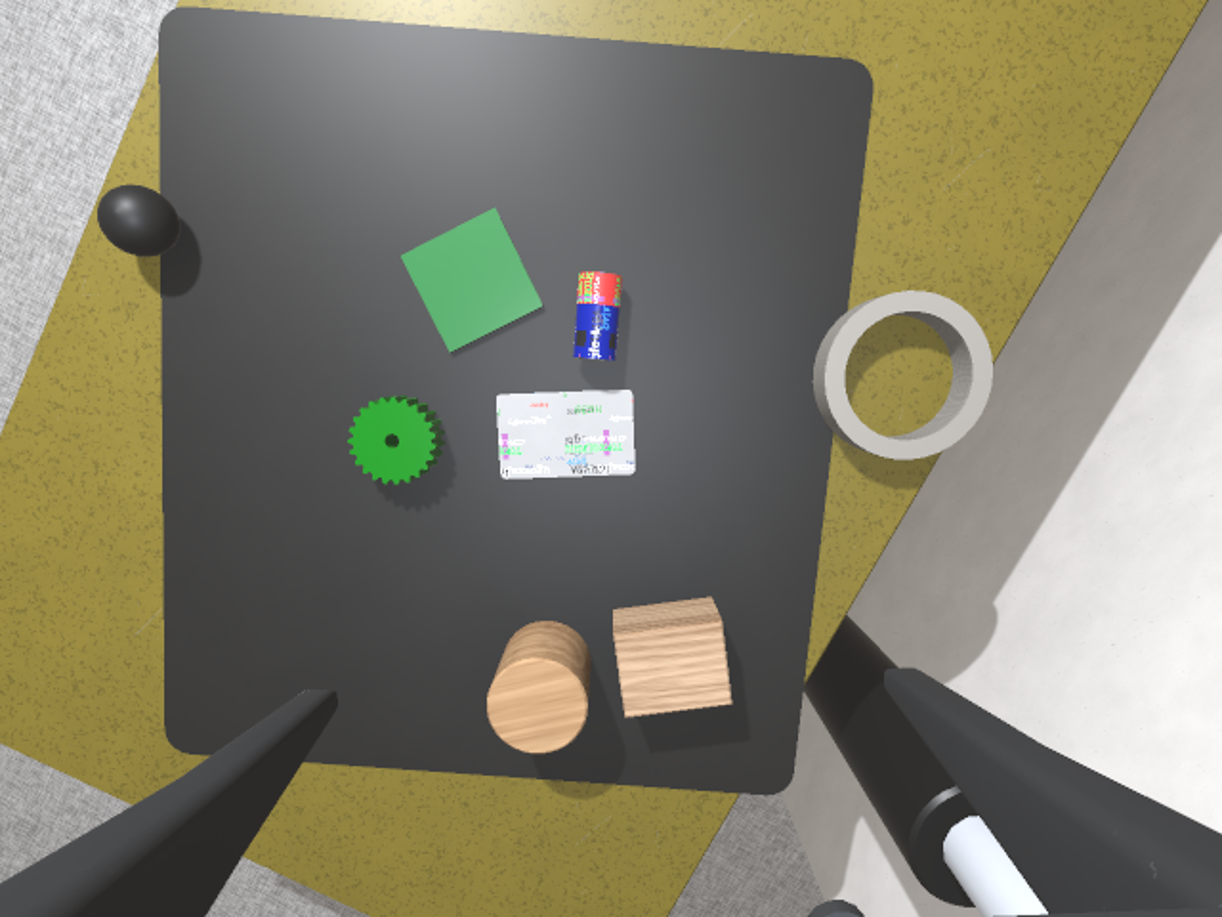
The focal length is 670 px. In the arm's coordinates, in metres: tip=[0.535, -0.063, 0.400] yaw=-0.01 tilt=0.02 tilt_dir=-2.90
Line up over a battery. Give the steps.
Battery: at (598, 316)
Where the gripper would land: (612, 467)
Offset right in the picture: about -0.005 m
Offset up in the picture: about 0.093 m
Picture right, in the arm's axes = (cos(yaw), sin(yaw)) = (cos(-0.01), sin(-0.01)) = (1.000, -0.010)
Picture up, in the arm's axes = (-sin(yaw), cos(yaw)) = (0.010, 1.000)
Move = offset right * picture right + offset up * picture up = -0.005 * (1.000, -0.010) + 0.093 * (0.010, 1.000) = (-0.004, 0.093) m
Target = tip + move = (0.535, -0.063) + (-0.004, 0.093) = (0.531, 0.030) m
Distance to move = sqrt((-0.004)^2 + 0.093^2) = 0.093 m
Lined up to begin with (within 0.02 m)? 0.093 >= 0.02, so no
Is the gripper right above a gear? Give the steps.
Gear: at (382, 440)
Where the gripper would land: (612, 467)
Offset right in the picture: about -0.137 m
Offset up in the picture: about 0.025 m
Picture right, in the arm's axes = (cos(yaw), sin(yaw)) = (cos(-0.01), sin(-0.01)) = (1.000, -0.010)
Picture up, in the arm's axes = (-sin(yaw), cos(yaw)) = (0.010, 1.000)
Move = offset right * picture right + offset up * picture up = -0.137 * (1.000, -0.010) + 0.025 * (0.010, 1.000) = (-0.137, 0.026) m
Target = tip + move = (0.535, -0.063) + (-0.137, 0.026) = (0.398, -0.037) m
Distance to move = sqrt((-0.137)^2 + 0.026^2) = 0.139 m
Lined up (within 0.02 m)? 0.139 >= 0.02, so no
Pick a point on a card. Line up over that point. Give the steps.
Card: at (566, 434)
Where the gripper would land: (612, 467)
Offset right in the picture: about -0.028 m
Offset up in the picture: about 0.022 m
Picture right, in the arm's axes = (cos(yaw), sin(yaw)) = (cos(-0.01), sin(-0.01)) = (1.000, -0.010)
Picture up, in the arm's axes = (-sin(yaw), cos(yaw)) = (0.010, 1.000)
Move = offset right * picture right + offset up * picture up = -0.028 * (1.000, -0.010) + 0.022 * (0.010, 1.000) = (-0.028, 0.022) m
Target = tip + move = (0.535, -0.063) + (-0.028, 0.022) = (0.507, -0.041) m
Distance to move = sqrt((-0.028)^2 + 0.022^2) = 0.036 m
Lined up to begin with (within 0.02 m)? 0.036 >= 0.02, so no
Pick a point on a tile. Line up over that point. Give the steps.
Tile: at (472, 279)
Where the gripper would land: (612, 467)
Offset right in the picture: about -0.081 m
Offset up in the picture: about 0.119 m
Picture right, in the arm's axes = (cos(yaw), sin(yaw)) = (cos(-0.01), sin(-0.01)) = (1.000, -0.010)
Picture up, in the arm's axes = (-sin(yaw), cos(yaw)) = (0.010, 1.000)
Move = offset right * picture right + offset up * picture up = -0.081 * (1.000, -0.010) + 0.119 * (0.010, 1.000) = (-0.080, 0.120) m
Target = tip + move = (0.535, -0.063) + (-0.080, 0.120) = (0.455, 0.057) m
Distance to move = sqrt((-0.080)^2 + 0.120^2) = 0.144 m
Lined up to begin with (within 0.02 m)? 0.144 >= 0.02, so no
